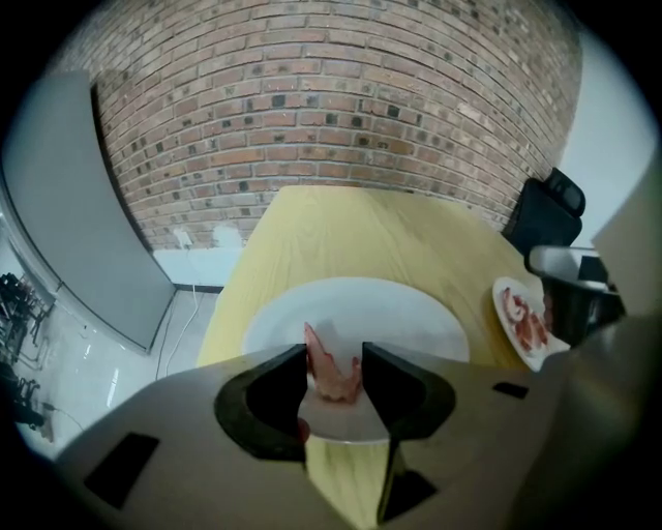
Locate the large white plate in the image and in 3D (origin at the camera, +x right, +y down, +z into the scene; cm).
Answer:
[403,308], at (6.6, 4.0, 13.4)

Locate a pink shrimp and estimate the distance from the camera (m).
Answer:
(328,375), 0.097 m

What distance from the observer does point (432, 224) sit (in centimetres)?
28.5

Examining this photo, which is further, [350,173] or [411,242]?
[350,173]

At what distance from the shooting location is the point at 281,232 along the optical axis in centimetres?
22.6

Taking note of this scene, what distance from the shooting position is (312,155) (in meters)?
0.484

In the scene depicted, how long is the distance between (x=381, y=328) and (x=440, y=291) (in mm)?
94

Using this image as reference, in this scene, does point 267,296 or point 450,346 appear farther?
point 267,296

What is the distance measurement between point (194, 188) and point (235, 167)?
22.8cm

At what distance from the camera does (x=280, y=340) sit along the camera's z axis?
0.111 m

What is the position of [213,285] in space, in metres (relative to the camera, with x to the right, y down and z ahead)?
(-0.793, 0.127, 0.885)

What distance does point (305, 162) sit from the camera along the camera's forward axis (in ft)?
1.632

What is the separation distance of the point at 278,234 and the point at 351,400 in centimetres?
21.5

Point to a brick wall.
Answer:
[341,105]

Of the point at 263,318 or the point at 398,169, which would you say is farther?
the point at 398,169

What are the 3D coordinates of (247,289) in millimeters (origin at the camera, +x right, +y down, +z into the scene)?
(-88, 24, 148)

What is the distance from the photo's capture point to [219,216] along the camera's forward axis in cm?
60.6

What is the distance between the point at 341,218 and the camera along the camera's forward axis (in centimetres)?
26.5

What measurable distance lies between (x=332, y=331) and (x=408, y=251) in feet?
0.524

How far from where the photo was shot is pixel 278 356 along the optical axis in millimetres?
76
